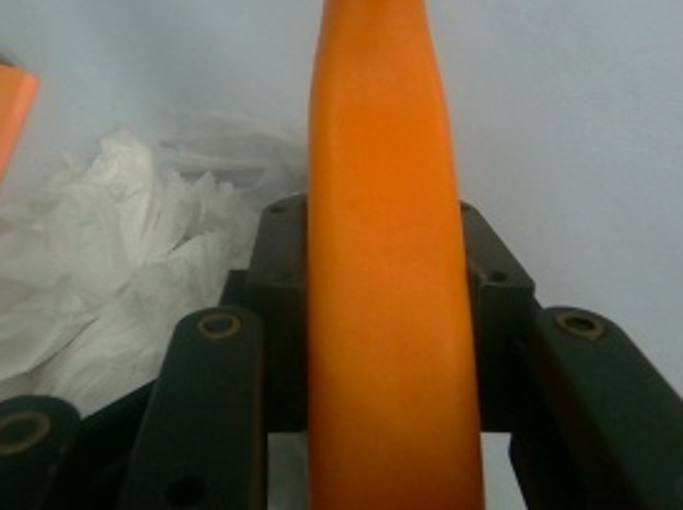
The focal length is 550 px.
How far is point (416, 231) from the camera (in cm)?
7.9
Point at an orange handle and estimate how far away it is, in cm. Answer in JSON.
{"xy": [394, 368], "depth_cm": 7.2}
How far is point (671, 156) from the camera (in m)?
0.173
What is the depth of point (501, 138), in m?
0.171
